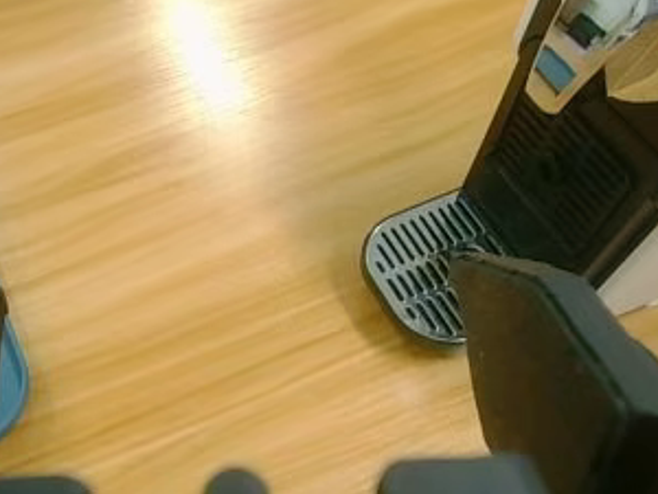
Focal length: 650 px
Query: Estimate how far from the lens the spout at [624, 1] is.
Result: 23 centimetres, roughly.
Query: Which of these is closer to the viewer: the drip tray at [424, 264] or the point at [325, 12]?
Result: The drip tray at [424, 264], I think.
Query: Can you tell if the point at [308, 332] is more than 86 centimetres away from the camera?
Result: no
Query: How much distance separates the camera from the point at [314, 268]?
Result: The depth is 38 centimetres.
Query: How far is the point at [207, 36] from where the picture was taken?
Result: The camera is 47 centimetres from the point at [207, 36].
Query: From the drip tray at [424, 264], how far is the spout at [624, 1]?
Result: My estimate is 15 centimetres.
